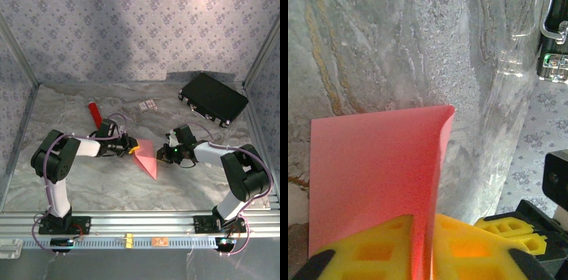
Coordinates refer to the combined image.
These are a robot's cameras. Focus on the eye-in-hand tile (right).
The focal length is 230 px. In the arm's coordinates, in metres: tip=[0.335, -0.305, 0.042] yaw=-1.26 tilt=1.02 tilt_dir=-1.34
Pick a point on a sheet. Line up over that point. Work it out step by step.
Sheet: pixel (374, 175)
Where the gripper would land: (378, 205)
Error right in the image: about 0.000 m
Error up in the image: about 0.017 m
Image right, in the arm's axes = (cos(yaw), sin(yaw)) = (cos(-1.26), sin(-1.26)) = (0.306, -0.952)
Image up, in the arm's axes = (-sin(yaw), cos(yaw)) = (0.952, 0.306)
Move = error right * image right + error up * image up = 0.000 * (0.306, -0.952) + 0.017 * (0.952, 0.306) = (0.016, 0.005) m
New position = tip + move = (0.335, -0.305) + (0.016, 0.005) = (0.351, -0.300) m
Length of the move = sqrt(0.016^2 + 0.005^2) = 0.017 m
Lined up to begin with (within 0.02 m)? 0.017 < 0.02, so yes
